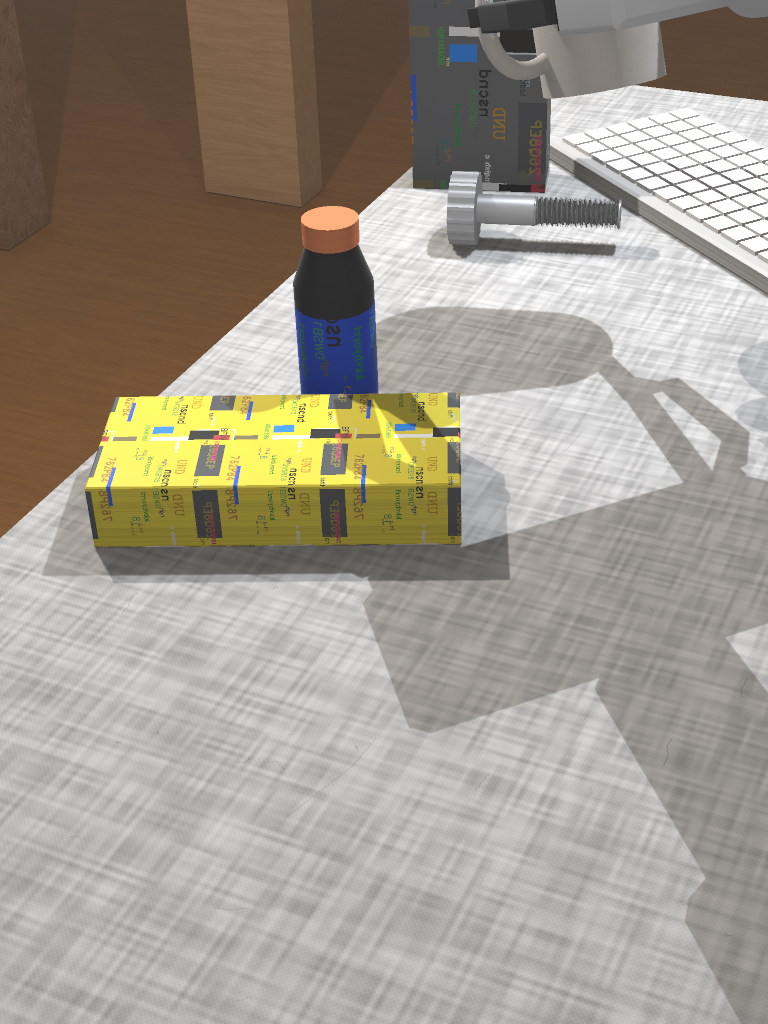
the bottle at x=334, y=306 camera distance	0.832 m
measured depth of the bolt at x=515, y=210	1.045 m
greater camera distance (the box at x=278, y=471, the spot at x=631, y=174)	The spot at x=631, y=174
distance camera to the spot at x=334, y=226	0.818 m
